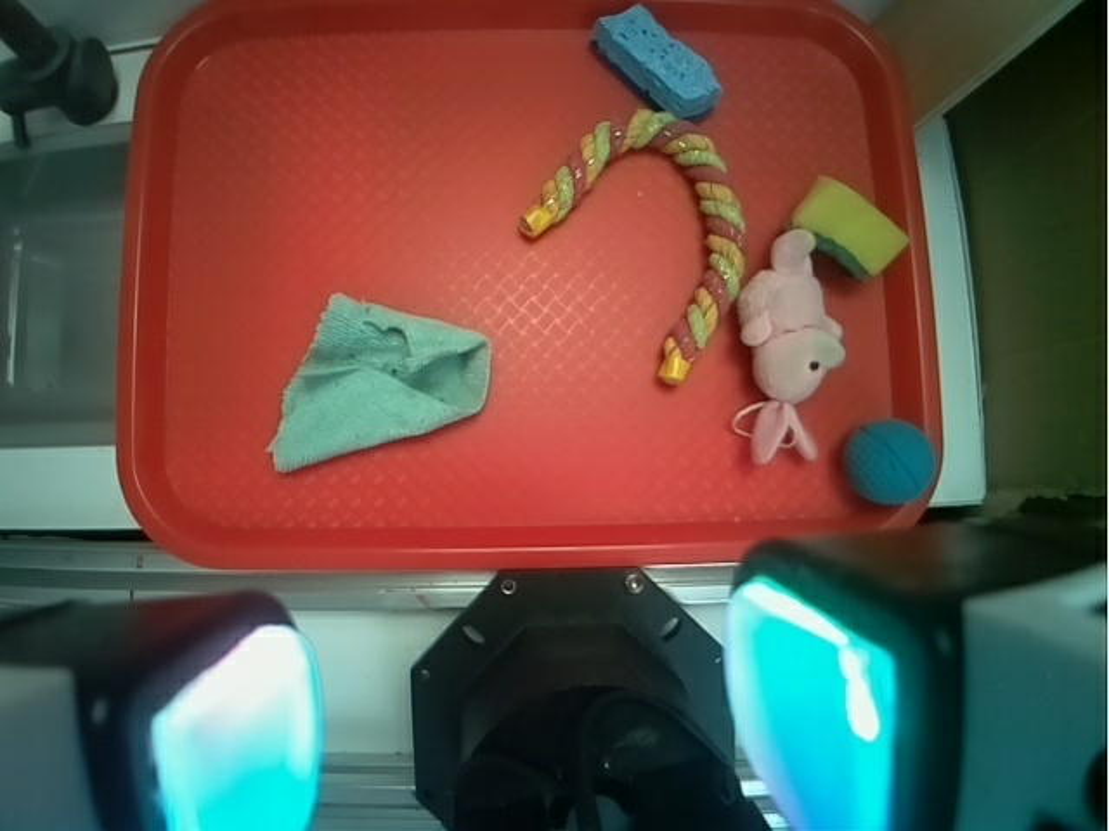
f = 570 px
If this image were projected onto a thin screen and watched from behind the screen, would the bright-blue sponge seen at x=654, y=59 appear to the left or right of the yellow-and-green sponge seen at x=848, y=227?
=> right
If the photo is rotated 90 degrees clockwise, which ends up farther left: the blue crocheted ball or the bright-blue sponge seen at x=654, y=59?
=> the blue crocheted ball
If the items were numbered upward starting from the bottom of the picture, which of the bright-blue sponge seen at x=654, y=59 or the blue crocheted ball gets the larger number?
=> the bright-blue sponge
